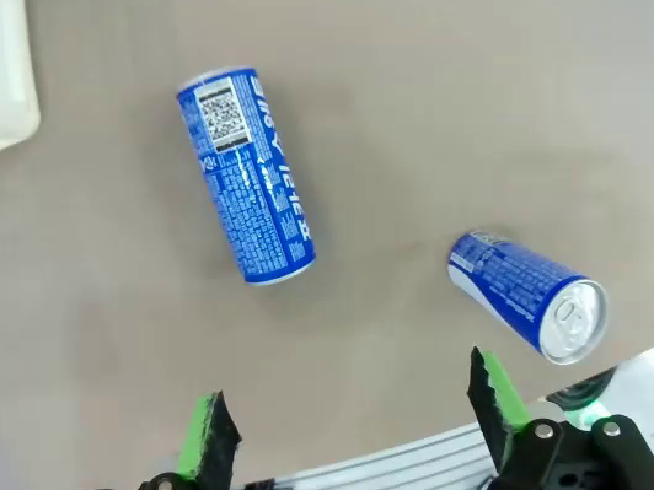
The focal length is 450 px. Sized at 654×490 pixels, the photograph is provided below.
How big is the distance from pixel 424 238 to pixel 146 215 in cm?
20.5

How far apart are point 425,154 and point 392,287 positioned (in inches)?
4.12

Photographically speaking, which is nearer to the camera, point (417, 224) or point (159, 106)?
point (159, 106)

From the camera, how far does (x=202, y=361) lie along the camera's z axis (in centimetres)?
32.9

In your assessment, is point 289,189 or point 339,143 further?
point 339,143

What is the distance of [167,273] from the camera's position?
309 millimetres

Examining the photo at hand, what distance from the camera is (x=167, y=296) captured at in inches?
12.32

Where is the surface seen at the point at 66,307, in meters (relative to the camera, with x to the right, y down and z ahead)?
(-0.200, 0.046, 0.301)

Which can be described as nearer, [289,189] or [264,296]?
[289,189]

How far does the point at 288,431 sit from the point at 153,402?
11.7cm

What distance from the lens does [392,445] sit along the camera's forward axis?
1.239 feet

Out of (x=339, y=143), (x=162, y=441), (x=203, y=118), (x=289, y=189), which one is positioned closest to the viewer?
(x=203, y=118)

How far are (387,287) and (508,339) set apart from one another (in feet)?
0.426

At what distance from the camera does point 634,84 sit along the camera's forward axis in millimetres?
332

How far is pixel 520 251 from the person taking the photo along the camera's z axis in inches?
11.20

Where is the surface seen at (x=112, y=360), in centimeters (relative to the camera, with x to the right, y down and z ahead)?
(-17.0, 9.0, 31.7)

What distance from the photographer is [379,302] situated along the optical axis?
0.340 metres

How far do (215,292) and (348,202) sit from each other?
0.117 meters

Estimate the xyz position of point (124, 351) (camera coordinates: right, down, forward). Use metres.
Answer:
(-0.158, 0.082, 0.317)

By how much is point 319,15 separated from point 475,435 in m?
0.551

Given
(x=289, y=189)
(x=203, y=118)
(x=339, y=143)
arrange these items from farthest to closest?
(x=339, y=143) > (x=289, y=189) > (x=203, y=118)

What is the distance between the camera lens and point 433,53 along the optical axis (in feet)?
0.990

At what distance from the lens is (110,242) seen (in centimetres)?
29.6
